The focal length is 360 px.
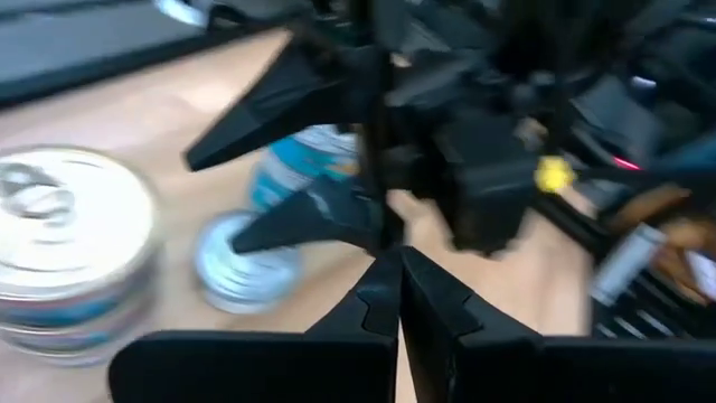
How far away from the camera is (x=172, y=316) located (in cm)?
27.6

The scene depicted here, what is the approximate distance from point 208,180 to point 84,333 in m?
0.211

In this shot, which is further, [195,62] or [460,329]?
[195,62]

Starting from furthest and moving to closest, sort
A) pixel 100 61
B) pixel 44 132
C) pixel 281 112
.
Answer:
pixel 100 61, pixel 44 132, pixel 281 112

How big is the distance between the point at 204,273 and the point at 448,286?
246 millimetres

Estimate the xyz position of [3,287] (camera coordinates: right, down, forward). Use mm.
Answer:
(-145, 33, 145)

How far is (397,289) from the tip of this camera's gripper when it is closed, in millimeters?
31

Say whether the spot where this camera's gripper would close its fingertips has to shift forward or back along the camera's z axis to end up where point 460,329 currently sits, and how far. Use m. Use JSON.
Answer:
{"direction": "back", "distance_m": 0.048}

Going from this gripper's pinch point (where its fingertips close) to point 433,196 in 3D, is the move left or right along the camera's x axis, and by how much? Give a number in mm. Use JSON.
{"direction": "right", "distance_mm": 26}

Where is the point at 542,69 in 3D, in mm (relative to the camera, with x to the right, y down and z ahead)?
(92, -69, 183)

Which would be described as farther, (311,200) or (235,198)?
(235,198)

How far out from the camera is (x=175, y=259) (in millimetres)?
303

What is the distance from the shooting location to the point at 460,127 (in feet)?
0.537

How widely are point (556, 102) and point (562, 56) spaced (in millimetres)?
29

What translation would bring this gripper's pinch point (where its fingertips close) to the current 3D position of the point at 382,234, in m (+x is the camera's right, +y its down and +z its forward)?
(0.001, -0.004, 0.085)

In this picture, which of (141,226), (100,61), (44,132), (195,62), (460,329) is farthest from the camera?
(195,62)

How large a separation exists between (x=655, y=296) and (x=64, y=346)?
805mm

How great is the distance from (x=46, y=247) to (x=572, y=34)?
251 millimetres

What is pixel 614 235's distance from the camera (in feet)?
2.213

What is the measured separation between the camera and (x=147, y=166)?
1.262 feet

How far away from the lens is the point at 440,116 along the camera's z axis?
164 mm

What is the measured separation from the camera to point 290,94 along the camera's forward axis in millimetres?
147

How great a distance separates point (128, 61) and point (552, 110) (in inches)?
18.86

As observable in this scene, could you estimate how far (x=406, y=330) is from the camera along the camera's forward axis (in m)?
0.091

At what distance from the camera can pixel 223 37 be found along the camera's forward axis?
55.1 cm

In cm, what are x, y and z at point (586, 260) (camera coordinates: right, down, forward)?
(40.5, 9.8, 64.5)

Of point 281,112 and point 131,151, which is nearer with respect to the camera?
point 281,112
